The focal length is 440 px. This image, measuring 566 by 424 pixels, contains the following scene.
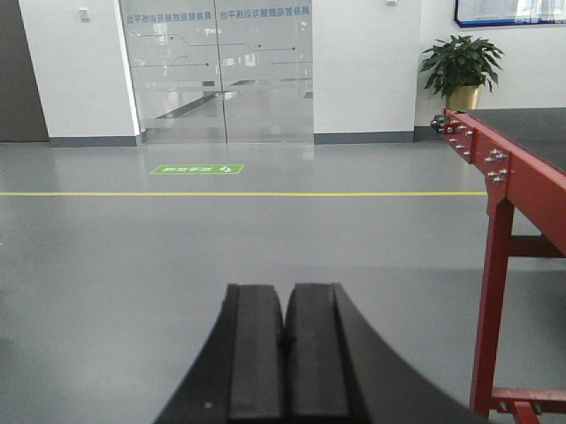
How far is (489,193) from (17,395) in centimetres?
146.5

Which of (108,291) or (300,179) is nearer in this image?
(108,291)

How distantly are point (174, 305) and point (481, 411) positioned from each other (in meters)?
1.137

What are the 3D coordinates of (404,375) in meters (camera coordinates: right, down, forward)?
(0.023, 0.034, 0.086)

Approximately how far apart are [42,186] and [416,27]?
10.766 ft

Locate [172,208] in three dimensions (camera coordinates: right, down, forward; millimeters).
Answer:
(-703, 61, 2763)

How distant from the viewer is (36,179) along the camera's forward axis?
11.450 feet

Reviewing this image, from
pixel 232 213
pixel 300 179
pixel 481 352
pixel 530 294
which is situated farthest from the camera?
pixel 300 179

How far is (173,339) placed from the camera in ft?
5.107

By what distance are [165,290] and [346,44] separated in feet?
9.410

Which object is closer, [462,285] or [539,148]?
[539,148]

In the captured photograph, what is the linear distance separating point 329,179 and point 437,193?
0.743 meters

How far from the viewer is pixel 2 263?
85.47 inches

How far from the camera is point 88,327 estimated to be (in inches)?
65.09

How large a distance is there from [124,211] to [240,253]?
100.3 centimetres

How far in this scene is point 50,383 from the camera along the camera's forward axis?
4.567 feet

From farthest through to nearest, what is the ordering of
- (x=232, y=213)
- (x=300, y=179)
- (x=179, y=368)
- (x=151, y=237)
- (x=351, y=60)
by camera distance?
(x=351, y=60) → (x=300, y=179) → (x=232, y=213) → (x=151, y=237) → (x=179, y=368)

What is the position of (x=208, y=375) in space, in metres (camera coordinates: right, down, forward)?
(-0.015, 0.036, 0.089)

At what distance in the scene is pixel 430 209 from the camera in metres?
2.528

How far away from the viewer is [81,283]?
1.950 meters

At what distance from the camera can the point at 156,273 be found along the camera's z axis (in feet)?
6.557

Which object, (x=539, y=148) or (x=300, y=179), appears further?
(x=300, y=179)

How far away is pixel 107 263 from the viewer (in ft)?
6.934
